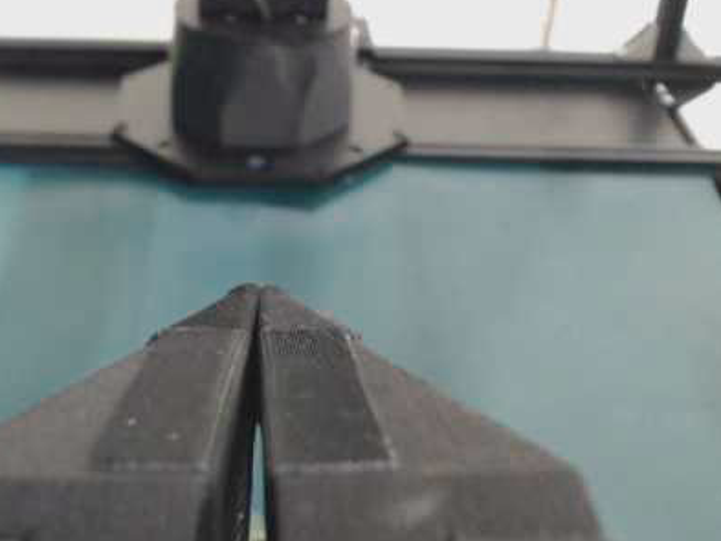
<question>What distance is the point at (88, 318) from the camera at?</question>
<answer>63.2 centimetres</answer>
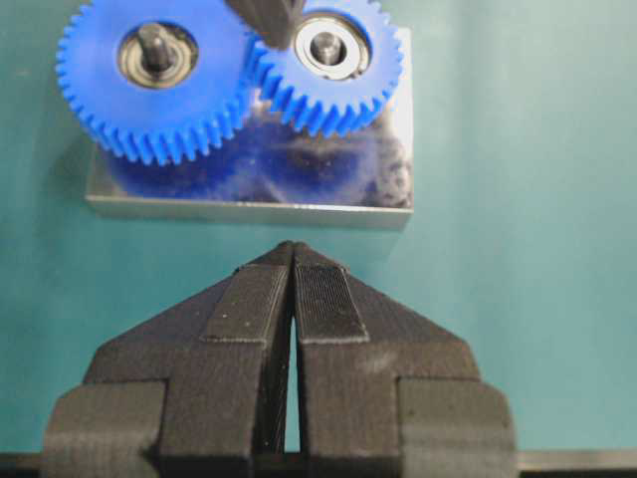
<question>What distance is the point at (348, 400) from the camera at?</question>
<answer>7.6 centimetres</answer>
